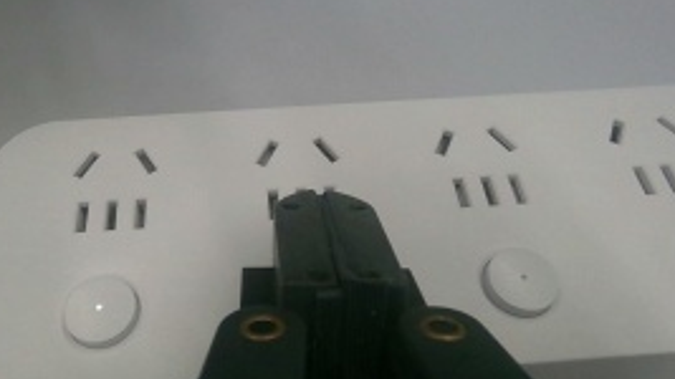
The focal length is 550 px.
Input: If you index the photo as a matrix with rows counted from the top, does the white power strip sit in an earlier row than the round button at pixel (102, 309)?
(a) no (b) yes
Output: b
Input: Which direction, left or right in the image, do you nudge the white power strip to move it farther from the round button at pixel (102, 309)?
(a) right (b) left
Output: a
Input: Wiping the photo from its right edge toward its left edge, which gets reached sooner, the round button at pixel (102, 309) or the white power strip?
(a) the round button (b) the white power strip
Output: b
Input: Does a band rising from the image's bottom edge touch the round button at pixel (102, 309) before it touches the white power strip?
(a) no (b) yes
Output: b
